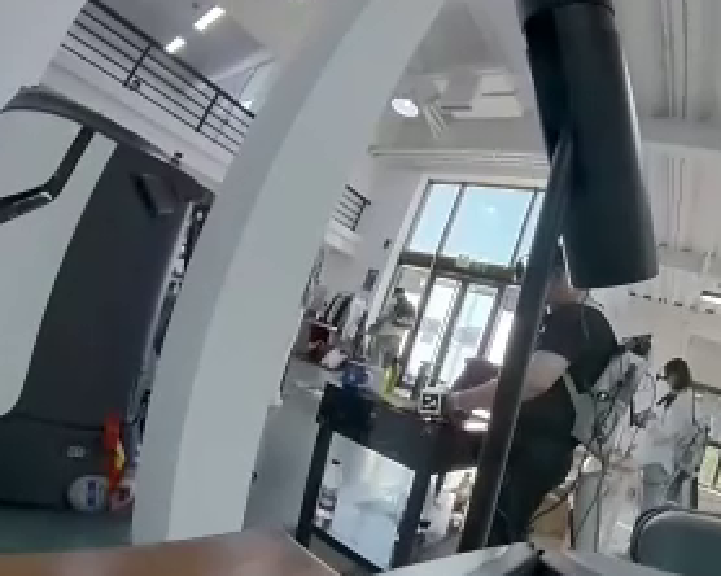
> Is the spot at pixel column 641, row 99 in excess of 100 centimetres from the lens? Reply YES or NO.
YES
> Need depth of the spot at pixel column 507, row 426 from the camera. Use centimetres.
approx. 14 centimetres
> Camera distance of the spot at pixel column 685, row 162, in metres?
approx. 2.08 metres
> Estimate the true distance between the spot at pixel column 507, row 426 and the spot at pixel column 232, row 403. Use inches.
approx. 36 inches
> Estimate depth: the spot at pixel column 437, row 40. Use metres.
approx. 5.78 metres
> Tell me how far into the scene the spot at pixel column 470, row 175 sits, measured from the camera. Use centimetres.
approx. 762 centimetres
